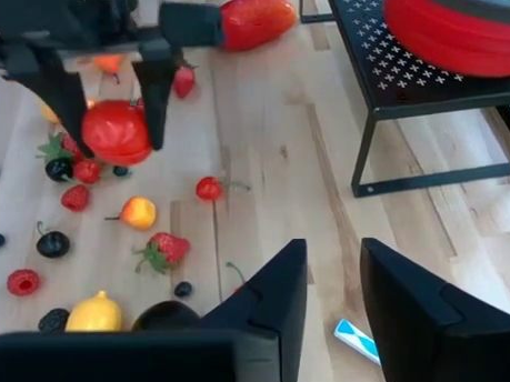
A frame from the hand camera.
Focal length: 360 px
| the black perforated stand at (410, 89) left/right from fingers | 7 cm right |
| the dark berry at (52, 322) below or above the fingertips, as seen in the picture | below |
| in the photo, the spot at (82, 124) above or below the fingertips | above |
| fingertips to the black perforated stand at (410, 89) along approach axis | 19 cm |
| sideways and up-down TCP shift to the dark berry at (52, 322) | 22 cm left, then 14 cm down |
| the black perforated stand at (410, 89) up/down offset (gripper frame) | 4 cm up |
